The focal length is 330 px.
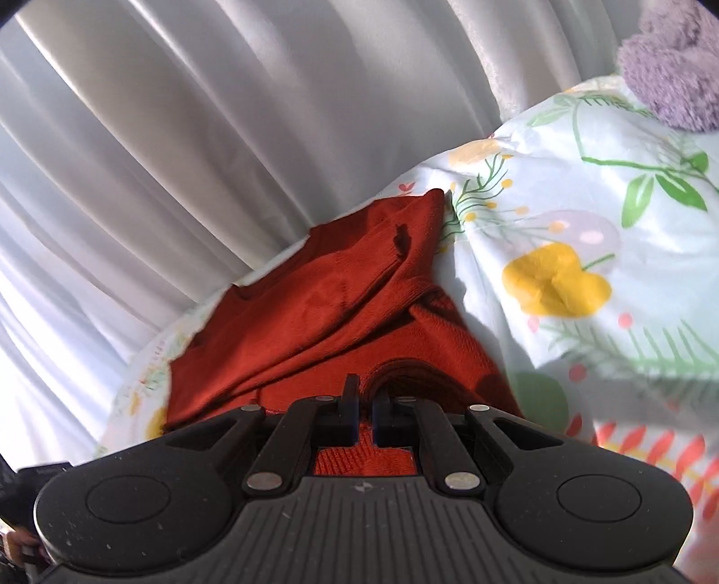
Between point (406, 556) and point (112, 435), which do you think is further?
point (112, 435)

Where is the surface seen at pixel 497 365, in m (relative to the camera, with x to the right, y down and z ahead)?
(0.084, 0.037, 0.194)

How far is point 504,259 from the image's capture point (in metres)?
0.233

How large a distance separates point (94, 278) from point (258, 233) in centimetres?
44.6

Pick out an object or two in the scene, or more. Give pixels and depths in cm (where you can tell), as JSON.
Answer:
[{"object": "bedspread", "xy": [584, 225], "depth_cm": 21.1}, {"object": "purple plush toy", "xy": [674, 63]}]

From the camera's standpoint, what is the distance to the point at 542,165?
0.898ft

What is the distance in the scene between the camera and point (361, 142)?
459mm

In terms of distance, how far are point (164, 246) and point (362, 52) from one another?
478 millimetres

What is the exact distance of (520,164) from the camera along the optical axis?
29.3 cm

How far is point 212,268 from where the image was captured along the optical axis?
60.6 cm

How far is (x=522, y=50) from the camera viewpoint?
1.043 feet

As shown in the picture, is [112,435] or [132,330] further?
[132,330]

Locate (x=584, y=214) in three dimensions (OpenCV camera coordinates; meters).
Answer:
(0.176, -0.072, 0.216)

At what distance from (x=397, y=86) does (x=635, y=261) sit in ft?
1.240

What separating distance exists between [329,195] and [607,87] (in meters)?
0.446

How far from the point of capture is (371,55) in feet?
1.170

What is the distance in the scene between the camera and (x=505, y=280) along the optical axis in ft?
0.722
